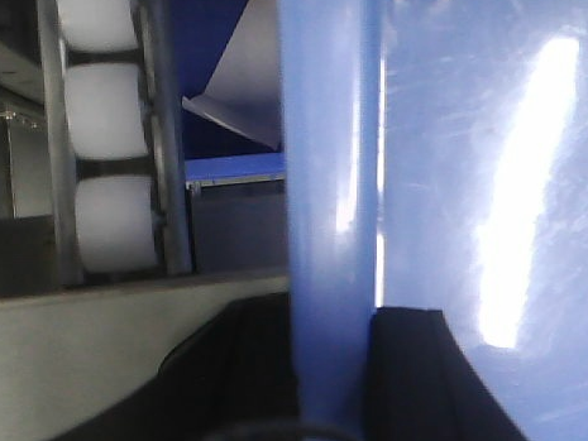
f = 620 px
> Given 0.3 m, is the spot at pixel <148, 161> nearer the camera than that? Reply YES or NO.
YES
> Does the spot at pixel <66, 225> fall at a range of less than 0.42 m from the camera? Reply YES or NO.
YES
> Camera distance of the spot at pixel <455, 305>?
0.160 m
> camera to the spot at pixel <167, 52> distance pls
0.222 m
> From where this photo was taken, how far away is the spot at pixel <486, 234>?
0.157 m
